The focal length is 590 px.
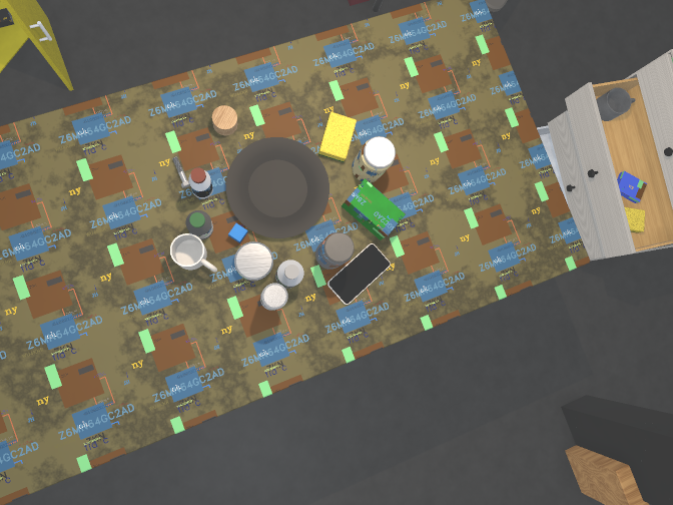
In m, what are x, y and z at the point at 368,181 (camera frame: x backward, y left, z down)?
(-1.302, -0.070, -0.157)

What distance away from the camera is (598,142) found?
189.3 centimetres

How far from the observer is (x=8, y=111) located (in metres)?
2.186

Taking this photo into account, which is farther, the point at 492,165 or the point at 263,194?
the point at 492,165

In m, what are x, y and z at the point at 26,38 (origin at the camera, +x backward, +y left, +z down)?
(-2.219, 1.165, -0.804)

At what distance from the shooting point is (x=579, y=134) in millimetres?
1982

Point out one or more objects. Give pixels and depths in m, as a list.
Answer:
- can (273,297): 1.184 m
- phone (359,274): 1.344 m
- plate (277,187): 1.342 m
- sponge (337,136): 1.347 m

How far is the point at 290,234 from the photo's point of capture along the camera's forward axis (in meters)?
1.321

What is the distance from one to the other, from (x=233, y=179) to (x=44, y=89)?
1.324m

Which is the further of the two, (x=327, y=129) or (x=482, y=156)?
(x=482, y=156)

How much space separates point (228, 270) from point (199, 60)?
4.325 feet

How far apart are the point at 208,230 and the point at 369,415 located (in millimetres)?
1284

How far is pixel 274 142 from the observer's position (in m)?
1.342

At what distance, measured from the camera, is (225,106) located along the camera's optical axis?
130.3 cm

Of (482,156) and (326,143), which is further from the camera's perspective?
(482,156)

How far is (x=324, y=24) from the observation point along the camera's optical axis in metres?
2.414

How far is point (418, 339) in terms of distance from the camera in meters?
2.325

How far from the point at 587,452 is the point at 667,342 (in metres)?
0.630
